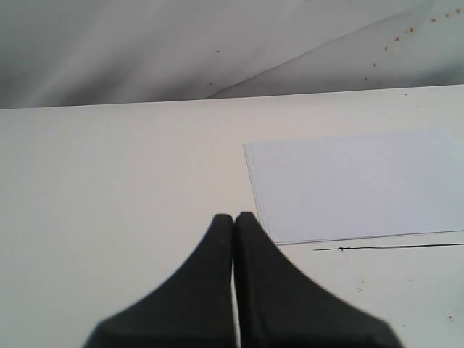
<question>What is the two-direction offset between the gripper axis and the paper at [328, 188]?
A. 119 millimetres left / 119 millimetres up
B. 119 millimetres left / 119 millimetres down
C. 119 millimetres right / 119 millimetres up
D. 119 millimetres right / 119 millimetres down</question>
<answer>D</answer>
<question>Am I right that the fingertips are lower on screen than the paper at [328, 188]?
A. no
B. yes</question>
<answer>B</answer>
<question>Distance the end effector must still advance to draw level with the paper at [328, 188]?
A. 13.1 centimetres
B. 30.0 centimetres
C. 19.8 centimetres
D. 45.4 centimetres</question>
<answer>B</answer>
